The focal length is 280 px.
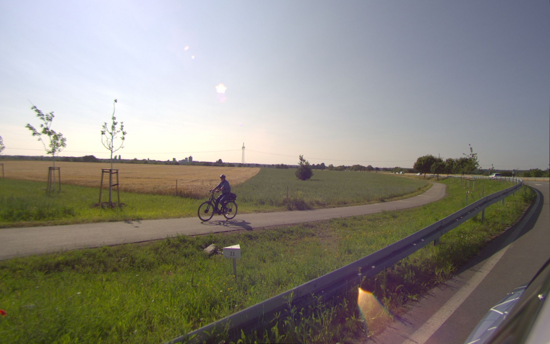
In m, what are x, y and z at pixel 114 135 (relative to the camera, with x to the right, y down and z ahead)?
(-7.97, -1.65, 14.47)

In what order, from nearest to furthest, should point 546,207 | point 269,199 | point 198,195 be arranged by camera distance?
point 546,207
point 269,199
point 198,195

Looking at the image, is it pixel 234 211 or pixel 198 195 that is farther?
pixel 198 195

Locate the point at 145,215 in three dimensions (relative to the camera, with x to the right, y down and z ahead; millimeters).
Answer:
(-4809, 1715, 10841)

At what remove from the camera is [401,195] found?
34.2 metres

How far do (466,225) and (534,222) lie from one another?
8.23 ft

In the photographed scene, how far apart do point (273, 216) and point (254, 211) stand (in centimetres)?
182

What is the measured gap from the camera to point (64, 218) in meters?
9.68

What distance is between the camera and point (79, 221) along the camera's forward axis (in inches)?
371

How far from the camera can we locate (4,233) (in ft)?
24.2

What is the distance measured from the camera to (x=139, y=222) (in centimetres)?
959

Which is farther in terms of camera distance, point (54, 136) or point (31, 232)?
point (54, 136)

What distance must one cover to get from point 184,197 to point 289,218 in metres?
9.09

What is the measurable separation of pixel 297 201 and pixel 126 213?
9.26m

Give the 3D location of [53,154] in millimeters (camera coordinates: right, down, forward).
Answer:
(-15461, -950, 20242)

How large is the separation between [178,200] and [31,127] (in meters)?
11.8

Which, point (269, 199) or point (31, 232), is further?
point (269, 199)

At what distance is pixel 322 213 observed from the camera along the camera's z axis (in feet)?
47.2

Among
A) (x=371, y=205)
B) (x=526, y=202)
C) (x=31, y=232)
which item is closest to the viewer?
(x=31, y=232)

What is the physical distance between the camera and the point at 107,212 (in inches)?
437

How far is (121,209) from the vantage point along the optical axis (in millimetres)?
12919

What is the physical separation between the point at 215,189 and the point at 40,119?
16.9m

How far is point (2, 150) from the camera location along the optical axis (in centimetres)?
2954
